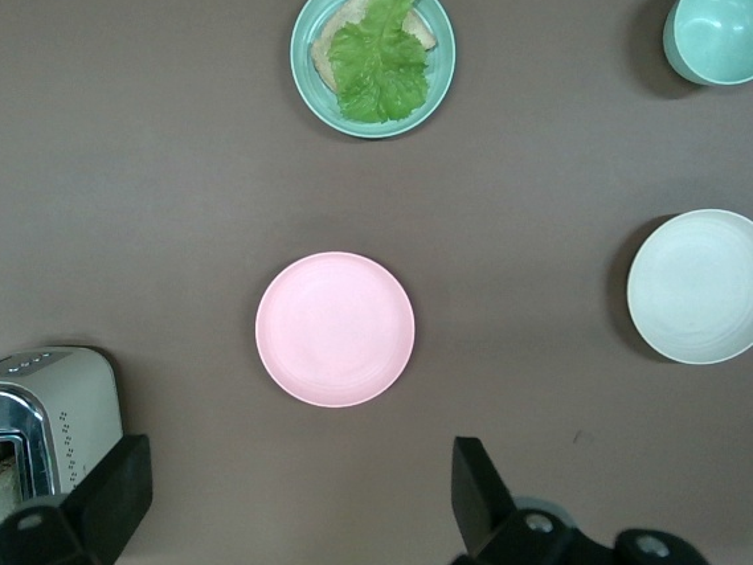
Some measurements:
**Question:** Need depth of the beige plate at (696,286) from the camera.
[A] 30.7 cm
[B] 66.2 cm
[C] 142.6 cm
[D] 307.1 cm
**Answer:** B

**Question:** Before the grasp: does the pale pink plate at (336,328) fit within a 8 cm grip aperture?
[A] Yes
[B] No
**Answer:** B

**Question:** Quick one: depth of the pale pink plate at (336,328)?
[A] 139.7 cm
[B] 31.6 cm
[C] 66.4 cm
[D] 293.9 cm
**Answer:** C

